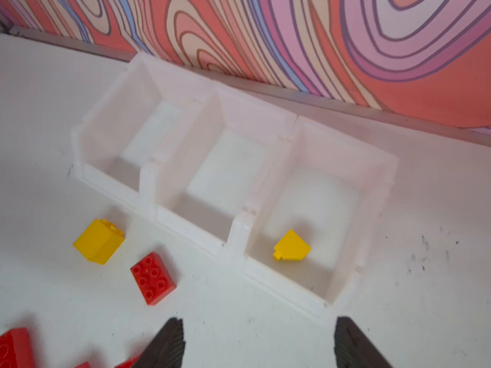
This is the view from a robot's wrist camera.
Straight-line range from the fingertips to the yellow lego at (292, 248): twenty-one centimetres.
Along where the gripper points, the separation between its tips and the yellow brick at (102, 238) is twenty centimetres.
